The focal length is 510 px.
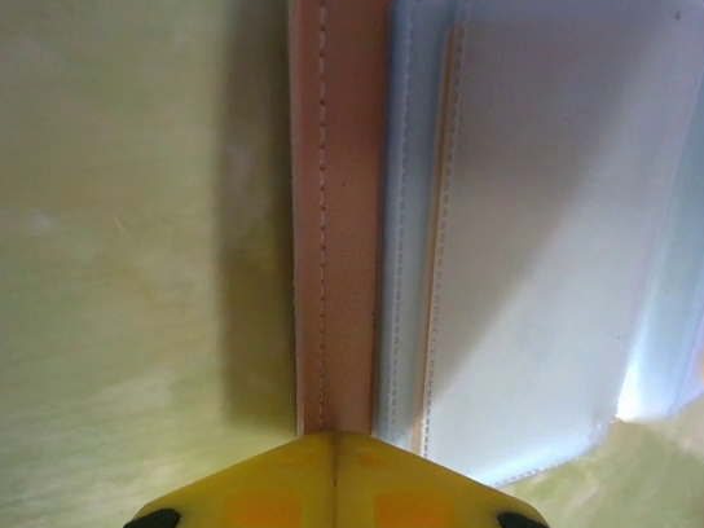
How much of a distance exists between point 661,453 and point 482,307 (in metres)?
0.12

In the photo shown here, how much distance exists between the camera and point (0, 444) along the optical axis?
67 millimetres

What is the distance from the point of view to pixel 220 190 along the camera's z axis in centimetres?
7.1

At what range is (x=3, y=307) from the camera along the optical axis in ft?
0.20

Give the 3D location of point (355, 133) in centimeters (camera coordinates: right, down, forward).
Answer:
(0.0, -1.9, 7.4)

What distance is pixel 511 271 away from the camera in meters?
0.10

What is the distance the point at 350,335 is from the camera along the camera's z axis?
3.37 inches

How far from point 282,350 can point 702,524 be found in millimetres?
227

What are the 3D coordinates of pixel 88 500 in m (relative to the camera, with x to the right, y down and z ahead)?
(-0.041, 0.036, 0.076)

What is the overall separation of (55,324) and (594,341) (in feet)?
0.35

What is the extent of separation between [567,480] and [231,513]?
118 millimetres

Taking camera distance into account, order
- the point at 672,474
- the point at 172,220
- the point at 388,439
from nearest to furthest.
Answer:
the point at 172,220 < the point at 388,439 < the point at 672,474

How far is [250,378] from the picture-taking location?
0.273ft

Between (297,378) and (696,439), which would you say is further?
(696,439)

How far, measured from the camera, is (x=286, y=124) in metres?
0.07

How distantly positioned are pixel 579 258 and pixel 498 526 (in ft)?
0.20

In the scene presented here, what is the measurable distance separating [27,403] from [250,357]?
3.2 centimetres

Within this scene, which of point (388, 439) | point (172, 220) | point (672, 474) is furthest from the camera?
point (672, 474)

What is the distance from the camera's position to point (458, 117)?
79 mm

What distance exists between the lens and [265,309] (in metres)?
0.08

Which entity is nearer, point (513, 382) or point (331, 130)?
point (331, 130)

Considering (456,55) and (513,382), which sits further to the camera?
(513,382)

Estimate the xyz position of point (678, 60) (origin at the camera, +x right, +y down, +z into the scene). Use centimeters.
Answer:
(6.3, -3.9, 10.0)
